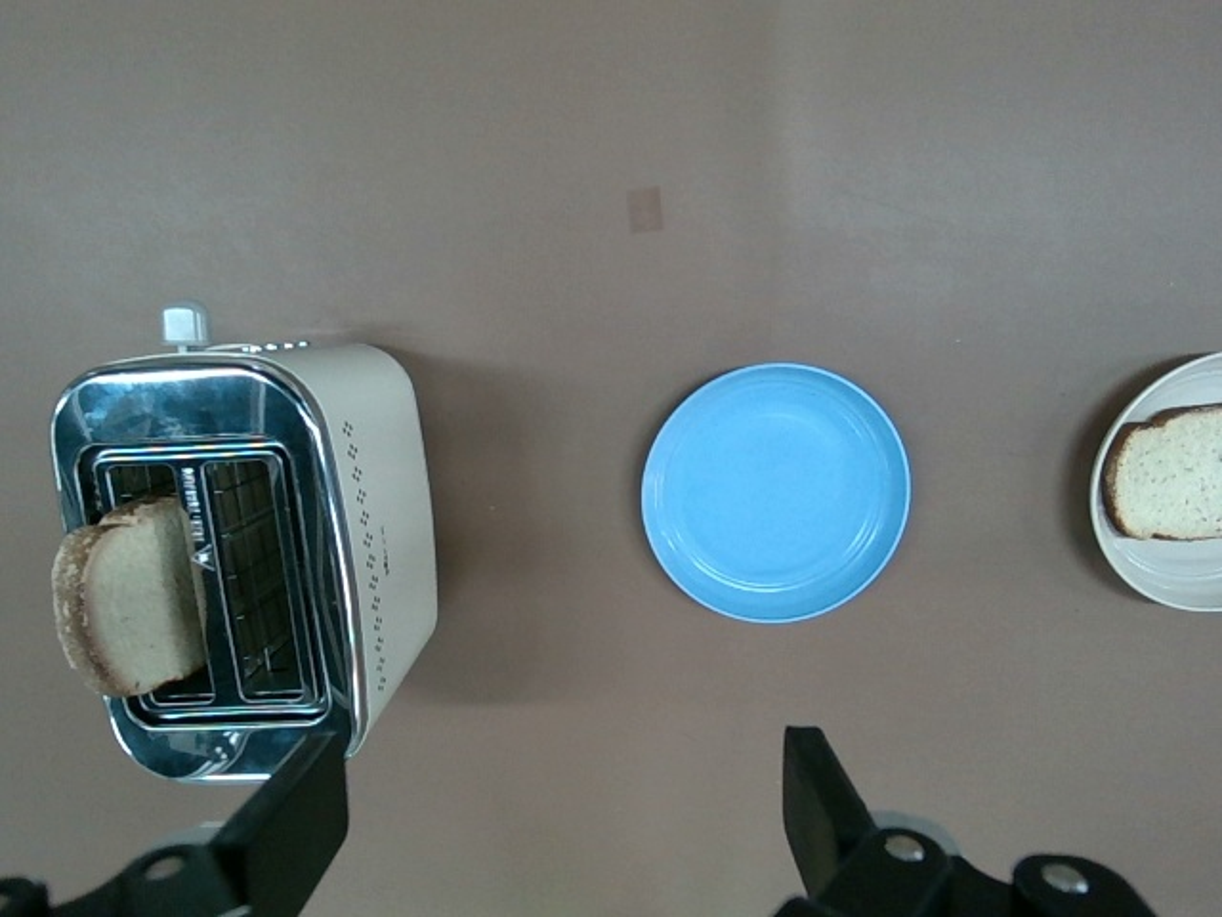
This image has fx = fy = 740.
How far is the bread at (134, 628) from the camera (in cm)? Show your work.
Real size ≈ 9.6 cm
Opposite edges: (109, 515), (148, 690)
Size in pixels = sqrt((148 - 109)^2 + (690 - 515)^2) = 179 px
Depth = focal length * real size / size in pixels = 740 * 9.6 / 179 = 39.7 cm
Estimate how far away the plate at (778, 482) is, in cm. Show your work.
Real size ≈ 19.8 cm
Opposite edges: (642, 492), (909, 492)
Size in pixels = 909 - 642 = 267 px
Depth = focal length * real size / size in pixels = 740 * 19.8 / 267 = 54.9 cm
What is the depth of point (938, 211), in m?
0.524
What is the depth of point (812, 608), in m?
0.568
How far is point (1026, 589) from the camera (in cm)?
58.0
